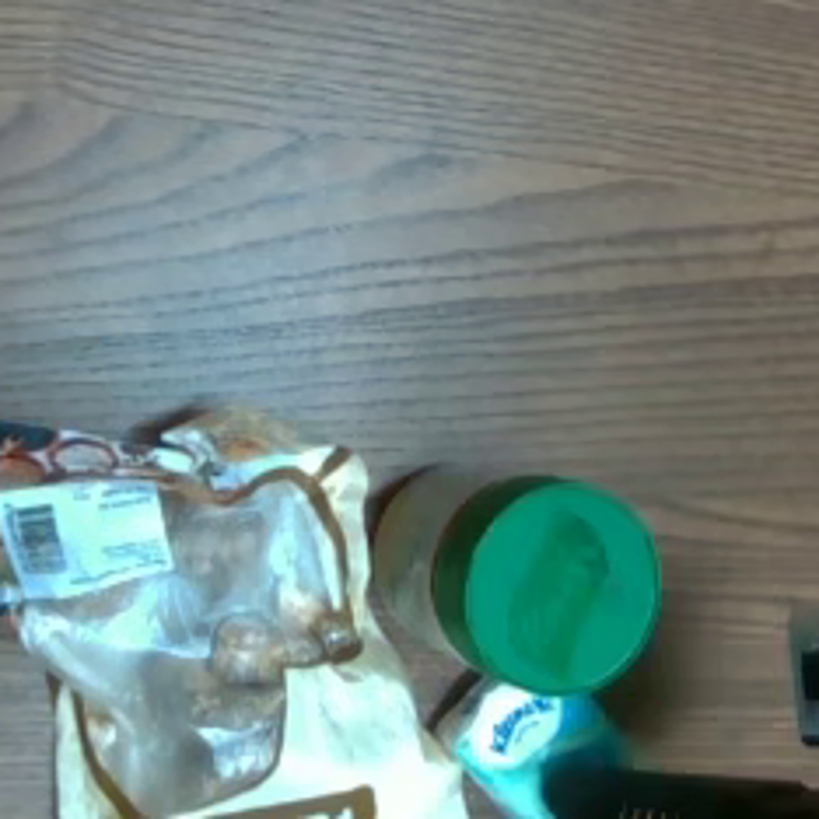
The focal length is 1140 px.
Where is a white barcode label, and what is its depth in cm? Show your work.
Location: (78, 526)
Opposite edges: (9, 549), (164, 518)
Size in pixels = √((164 − 9)² + (549 − 518)²) = 158 px
Real size ≈ 4.8 cm
Depth = focal length × real size / size in pixels = 1140 × 4.8 / 158 = 34.6 cm
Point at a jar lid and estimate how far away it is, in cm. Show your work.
Location: (544, 561)
Opposite edges: (439, 547), (651, 618)
Size in pixels = √((651 − 439)² + (618 − 547)²) = 224 px
Real size ≈ 6.9 cm
Depth = focal length × real size / size in pixels = 1140 × 6.9 / 224 = 35.1 cm
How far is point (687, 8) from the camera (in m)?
0.427
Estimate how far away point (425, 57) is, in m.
0.404
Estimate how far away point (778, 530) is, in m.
0.457
